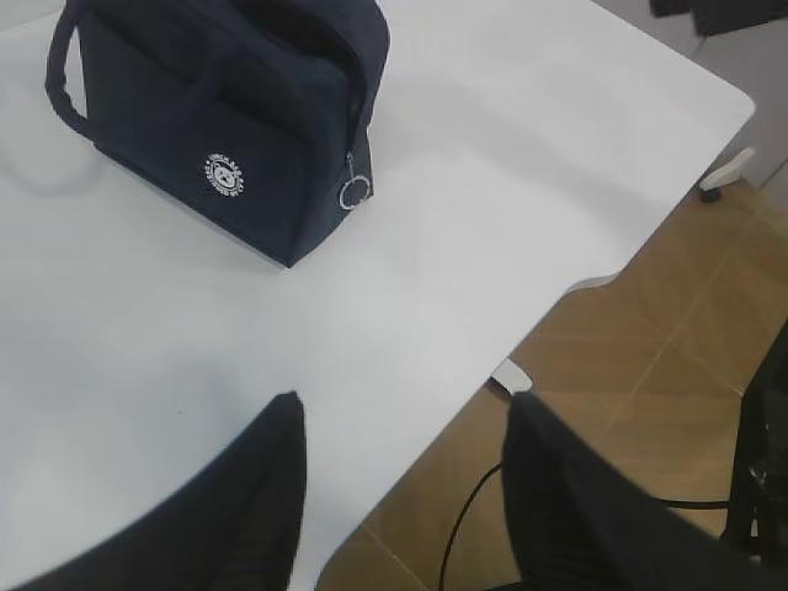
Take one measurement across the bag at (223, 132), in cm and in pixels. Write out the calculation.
Physical span: about 19.1 cm
Edges: (80, 132), (366, 132)
Apparent span = 366 - 80 = 286 px
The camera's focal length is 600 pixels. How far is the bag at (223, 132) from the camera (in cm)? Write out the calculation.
Depth = focal length * physical span / apparent span = 600 * 19.1 / 286 = 40.1 cm
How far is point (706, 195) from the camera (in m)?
1.716
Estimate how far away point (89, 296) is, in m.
0.449
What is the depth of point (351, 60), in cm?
39.2
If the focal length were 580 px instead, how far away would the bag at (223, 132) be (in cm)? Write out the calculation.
Depth = focal length * physical span / apparent span = 580 * 19.1 / 286 = 38.7 cm
